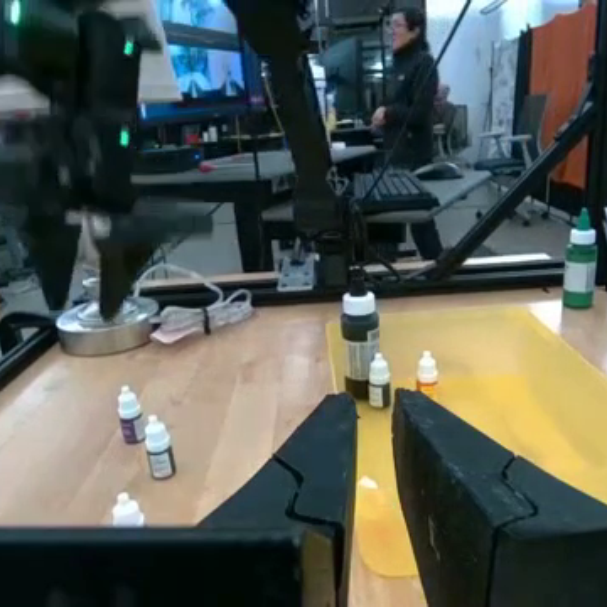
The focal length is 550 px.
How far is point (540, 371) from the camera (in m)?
0.487
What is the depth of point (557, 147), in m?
0.692
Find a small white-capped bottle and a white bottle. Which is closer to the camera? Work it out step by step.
Small white-capped bottle: pixel (130, 413), depth: about 44.8 cm
White bottle: pixel (161, 449), depth: about 40.2 cm
Compare the depths: 40.2 < 44.8
Closer to the camera: white bottle
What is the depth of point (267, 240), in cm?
108.7
